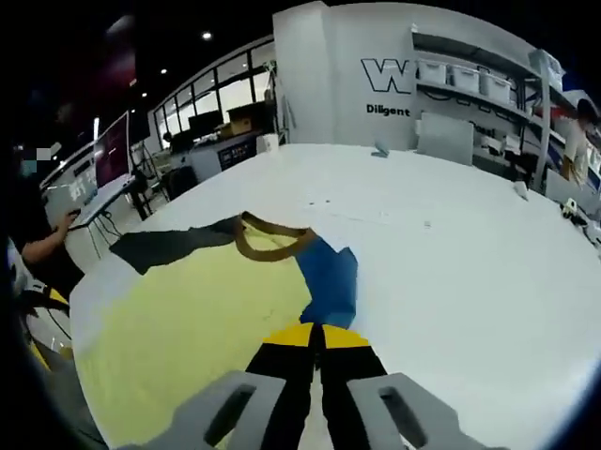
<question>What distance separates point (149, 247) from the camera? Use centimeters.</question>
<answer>It's about 33.6 centimeters away.</answer>
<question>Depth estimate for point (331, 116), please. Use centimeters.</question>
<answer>Roughly 219.8 centimeters from the viewpoint.</answer>
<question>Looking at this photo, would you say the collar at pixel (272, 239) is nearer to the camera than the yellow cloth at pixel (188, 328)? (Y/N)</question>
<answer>N</answer>
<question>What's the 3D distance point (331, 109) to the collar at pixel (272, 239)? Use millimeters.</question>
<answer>~2433 millimeters</answer>
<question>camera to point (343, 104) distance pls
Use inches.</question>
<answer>Around 86.1 inches.</answer>
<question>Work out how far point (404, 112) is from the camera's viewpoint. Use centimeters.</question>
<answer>Looks like 190.5 centimeters.</answer>
